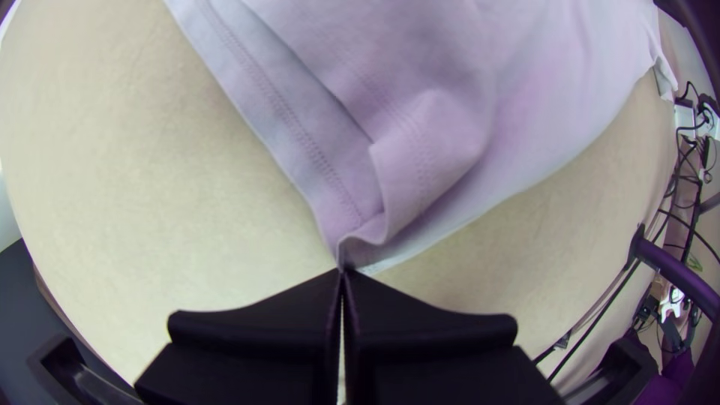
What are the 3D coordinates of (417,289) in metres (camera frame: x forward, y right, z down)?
(0.134, 0.041, 0.046)

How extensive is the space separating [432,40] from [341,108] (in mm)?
52

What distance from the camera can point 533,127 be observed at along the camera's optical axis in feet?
0.346

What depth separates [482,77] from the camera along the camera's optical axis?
98 mm

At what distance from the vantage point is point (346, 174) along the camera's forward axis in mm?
111

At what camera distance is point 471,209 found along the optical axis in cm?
11.9

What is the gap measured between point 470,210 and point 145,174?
0.165 m

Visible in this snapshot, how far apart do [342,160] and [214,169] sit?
5.8 centimetres

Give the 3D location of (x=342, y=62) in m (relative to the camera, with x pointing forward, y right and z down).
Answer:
(0.095, -0.001, -0.059)

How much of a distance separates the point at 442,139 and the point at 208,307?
0.151 metres

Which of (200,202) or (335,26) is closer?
(335,26)

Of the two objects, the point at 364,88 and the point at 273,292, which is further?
the point at 273,292

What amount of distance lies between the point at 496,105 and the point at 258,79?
0.365 feet

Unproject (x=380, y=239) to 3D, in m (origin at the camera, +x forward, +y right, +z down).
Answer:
(0.115, 0.016, 0.015)

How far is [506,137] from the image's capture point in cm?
10.8

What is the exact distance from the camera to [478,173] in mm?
112

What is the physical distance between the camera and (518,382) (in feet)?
0.091

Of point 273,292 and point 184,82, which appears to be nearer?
point 184,82

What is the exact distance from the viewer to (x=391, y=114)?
0.339 ft

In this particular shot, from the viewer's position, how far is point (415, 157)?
0.332ft

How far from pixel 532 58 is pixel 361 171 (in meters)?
0.117
